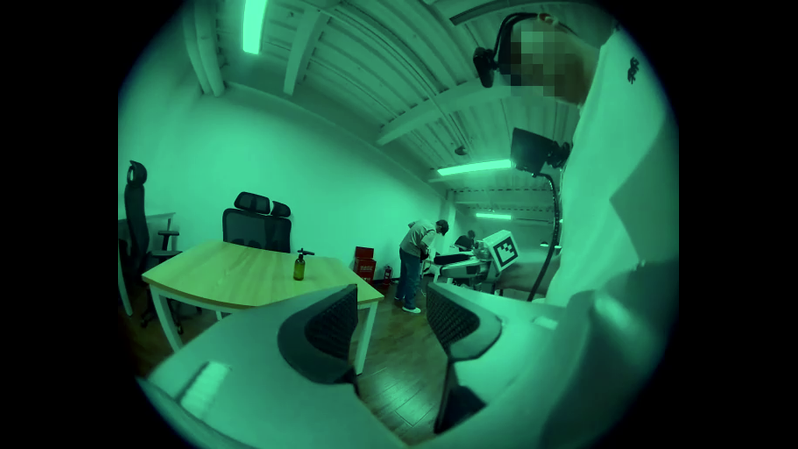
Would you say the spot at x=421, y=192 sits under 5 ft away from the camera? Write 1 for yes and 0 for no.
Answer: 0
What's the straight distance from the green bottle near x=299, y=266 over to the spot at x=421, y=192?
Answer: approx. 8.4 ft
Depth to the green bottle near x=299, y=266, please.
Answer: approx. 1.7 ft
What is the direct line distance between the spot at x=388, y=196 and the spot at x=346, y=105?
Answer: approx. 4.9 ft
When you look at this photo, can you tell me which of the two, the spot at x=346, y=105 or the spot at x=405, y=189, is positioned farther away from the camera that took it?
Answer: the spot at x=405, y=189
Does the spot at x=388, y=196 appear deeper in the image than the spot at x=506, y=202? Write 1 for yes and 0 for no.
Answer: 0
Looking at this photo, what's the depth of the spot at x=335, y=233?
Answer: approx. 5.4 ft
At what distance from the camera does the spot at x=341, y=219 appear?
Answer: approx. 5.6 ft
